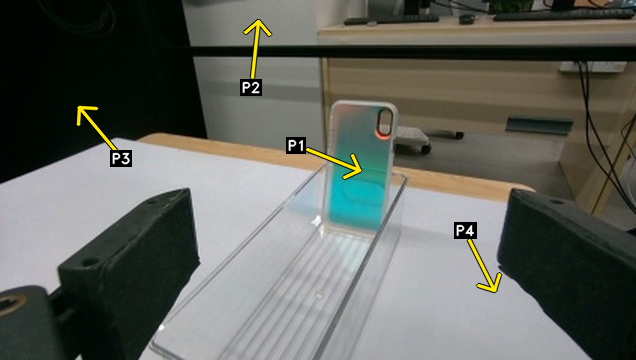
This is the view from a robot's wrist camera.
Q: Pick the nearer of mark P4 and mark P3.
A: mark P4
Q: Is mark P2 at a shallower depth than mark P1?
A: no
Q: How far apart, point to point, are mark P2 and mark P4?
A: 1558 mm
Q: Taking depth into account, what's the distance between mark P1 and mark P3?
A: 1502 mm
